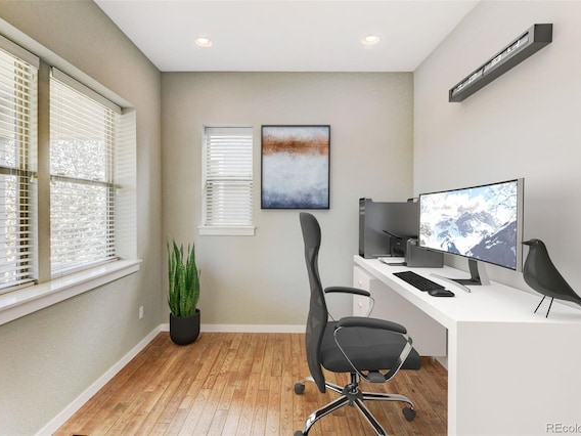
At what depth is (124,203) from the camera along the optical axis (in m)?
2.48

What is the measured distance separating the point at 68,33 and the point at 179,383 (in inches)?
93.1

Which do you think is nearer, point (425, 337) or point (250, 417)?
point (250, 417)

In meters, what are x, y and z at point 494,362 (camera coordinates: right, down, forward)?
(0.78, 0.55, 1.15)

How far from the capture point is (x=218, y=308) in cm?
300

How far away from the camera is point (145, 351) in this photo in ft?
8.46

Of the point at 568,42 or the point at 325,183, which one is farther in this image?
the point at 325,183

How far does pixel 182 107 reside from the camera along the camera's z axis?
2967 mm

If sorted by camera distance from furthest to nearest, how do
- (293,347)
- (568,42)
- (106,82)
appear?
(293,347) > (106,82) > (568,42)

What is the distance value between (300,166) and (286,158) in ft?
0.52

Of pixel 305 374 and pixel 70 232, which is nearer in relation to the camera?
pixel 70 232

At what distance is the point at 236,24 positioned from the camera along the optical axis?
7.15ft

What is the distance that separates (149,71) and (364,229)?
2472mm

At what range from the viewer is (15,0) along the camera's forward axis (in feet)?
4.55

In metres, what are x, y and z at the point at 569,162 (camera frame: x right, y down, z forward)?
(1.28, -0.26, 1.38)

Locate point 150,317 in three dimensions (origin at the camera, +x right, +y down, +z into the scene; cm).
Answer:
(-134, 96, 281)

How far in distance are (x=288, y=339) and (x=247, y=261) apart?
0.86m

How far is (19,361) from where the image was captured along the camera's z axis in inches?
55.8

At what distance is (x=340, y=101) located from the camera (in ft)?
9.79

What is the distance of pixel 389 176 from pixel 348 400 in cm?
209

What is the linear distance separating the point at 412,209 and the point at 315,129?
1204mm

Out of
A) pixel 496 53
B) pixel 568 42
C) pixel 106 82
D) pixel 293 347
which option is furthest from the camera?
pixel 293 347

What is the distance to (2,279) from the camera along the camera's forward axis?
4.80 ft
